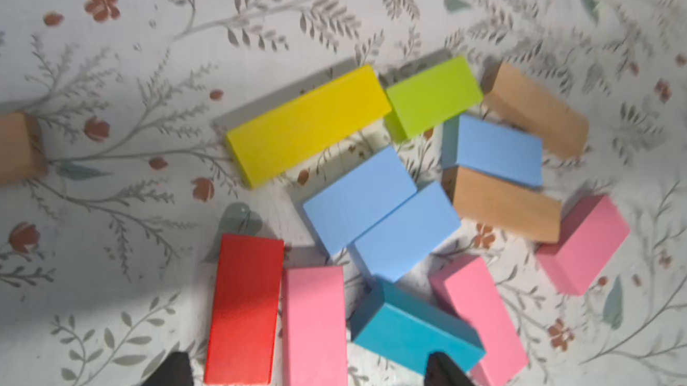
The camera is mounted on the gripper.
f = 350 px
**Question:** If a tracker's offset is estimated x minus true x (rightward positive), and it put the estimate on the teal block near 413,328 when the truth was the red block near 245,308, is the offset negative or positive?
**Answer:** positive

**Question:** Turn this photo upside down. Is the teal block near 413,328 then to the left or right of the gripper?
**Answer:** left

